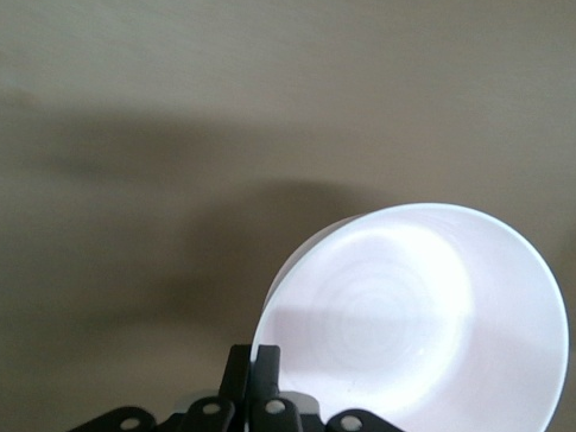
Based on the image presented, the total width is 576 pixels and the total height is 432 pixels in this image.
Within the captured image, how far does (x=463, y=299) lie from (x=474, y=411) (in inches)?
1.70

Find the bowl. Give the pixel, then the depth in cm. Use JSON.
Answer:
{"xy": [422, 324], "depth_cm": 20.2}

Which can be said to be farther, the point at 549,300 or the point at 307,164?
the point at 307,164

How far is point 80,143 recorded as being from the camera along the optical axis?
22.2 cm

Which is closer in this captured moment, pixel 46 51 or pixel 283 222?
pixel 46 51

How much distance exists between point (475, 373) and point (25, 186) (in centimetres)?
22.1

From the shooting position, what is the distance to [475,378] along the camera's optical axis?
7.43 inches

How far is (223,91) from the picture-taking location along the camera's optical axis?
232mm

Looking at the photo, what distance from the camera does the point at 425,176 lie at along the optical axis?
27.6cm

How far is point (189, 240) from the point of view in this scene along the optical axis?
25.1 cm

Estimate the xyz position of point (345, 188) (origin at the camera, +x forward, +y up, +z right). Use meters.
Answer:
(0.265, 0.016, 0.033)

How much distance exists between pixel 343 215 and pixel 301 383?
4.19 inches

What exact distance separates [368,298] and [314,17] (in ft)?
0.470

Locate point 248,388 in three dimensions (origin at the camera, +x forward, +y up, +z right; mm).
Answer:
(133, -49, -11)

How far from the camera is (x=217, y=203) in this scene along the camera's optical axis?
24.9cm

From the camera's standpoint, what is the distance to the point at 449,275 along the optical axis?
0.195m

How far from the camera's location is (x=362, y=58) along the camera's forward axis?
0.805 ft
